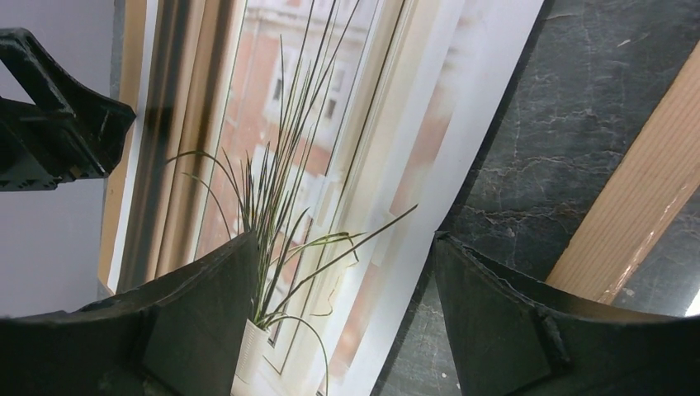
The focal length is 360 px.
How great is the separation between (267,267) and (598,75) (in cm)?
18.9

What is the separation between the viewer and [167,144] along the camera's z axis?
0.287 metres

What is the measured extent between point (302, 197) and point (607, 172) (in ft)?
0.458

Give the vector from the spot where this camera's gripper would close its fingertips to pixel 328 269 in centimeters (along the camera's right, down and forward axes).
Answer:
(-0.9, 2.1, 4.2)

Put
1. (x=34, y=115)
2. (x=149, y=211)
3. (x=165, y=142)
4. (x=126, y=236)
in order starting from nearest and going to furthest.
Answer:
(x=34, y=115) → (x=165, y=142) → (x=149, y=211) → (x=126, y=236)

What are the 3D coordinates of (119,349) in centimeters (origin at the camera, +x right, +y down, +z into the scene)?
(-3.8, 2.5, 5.9)

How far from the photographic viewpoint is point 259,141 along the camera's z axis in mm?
219

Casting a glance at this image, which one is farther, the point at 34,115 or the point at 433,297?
the point at 34,115

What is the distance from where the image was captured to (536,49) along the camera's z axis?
0.129m

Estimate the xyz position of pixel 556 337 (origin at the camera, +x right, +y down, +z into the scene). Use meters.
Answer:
(0.036, 0.024, 0.061)

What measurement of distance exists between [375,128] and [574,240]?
95 mm

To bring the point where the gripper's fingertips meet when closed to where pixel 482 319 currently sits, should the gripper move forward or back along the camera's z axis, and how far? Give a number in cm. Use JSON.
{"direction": "back", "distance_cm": 5.5}

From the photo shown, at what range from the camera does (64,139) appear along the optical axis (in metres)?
0.237

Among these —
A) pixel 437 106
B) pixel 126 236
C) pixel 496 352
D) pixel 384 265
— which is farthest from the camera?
pixel 126 236

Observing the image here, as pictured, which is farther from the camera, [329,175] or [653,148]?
[329,175]

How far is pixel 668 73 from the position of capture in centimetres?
10.9

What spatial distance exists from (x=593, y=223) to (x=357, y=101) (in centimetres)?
11.2

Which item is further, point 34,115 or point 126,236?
point 126,236

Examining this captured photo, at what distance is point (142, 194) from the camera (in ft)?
1.046

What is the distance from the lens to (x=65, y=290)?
0.471 m

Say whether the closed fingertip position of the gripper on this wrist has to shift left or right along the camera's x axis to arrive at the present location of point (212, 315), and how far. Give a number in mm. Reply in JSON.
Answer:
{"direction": "left", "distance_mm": 36}

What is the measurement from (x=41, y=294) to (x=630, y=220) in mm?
598

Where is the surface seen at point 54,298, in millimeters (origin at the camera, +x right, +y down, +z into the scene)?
(-385, 130, 464)

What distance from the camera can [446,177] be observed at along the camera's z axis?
0.152 m

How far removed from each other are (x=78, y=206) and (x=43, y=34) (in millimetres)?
198

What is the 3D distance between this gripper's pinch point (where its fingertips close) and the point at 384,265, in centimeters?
3.4

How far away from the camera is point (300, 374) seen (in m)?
0.207
